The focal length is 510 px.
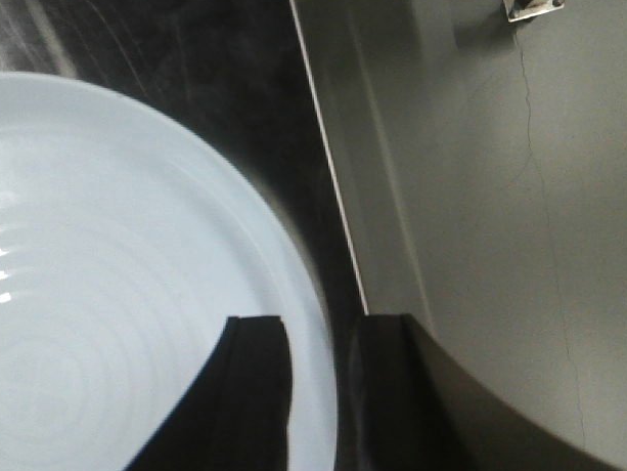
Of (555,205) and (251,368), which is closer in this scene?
(251,368)

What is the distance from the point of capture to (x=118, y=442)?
175mm

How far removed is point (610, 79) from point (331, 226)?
3.200 ft

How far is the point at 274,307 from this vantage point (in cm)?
17.2

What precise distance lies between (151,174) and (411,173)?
0.812 meters

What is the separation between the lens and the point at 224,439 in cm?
7.4

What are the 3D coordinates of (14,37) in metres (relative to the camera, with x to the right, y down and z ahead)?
(-0.103, -0.069, 0.174)

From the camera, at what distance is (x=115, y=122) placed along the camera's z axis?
6.74 inches

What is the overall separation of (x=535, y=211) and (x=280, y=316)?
88.6 cm

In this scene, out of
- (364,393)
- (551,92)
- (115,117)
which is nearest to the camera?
(364,393)

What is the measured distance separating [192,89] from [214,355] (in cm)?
10.2

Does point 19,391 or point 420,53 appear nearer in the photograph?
point 19,391

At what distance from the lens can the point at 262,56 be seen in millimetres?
163

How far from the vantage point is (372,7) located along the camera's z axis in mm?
945

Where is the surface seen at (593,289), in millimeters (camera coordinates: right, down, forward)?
(512, 98, 943)

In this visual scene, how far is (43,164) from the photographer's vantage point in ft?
0.582

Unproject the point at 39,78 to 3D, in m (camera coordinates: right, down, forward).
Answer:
(-0.090, -0.052, 0.166)

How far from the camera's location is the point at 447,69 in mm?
948

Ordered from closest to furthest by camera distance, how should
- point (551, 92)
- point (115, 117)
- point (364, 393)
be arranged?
1. point (364, 393)
2. point (115, 117)
3. point (551, 92)

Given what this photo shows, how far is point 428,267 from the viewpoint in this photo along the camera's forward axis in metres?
0.952

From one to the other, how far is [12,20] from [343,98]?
81.5 centimetres

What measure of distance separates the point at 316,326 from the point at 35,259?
10.0 cm

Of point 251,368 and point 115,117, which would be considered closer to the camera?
point 251,368
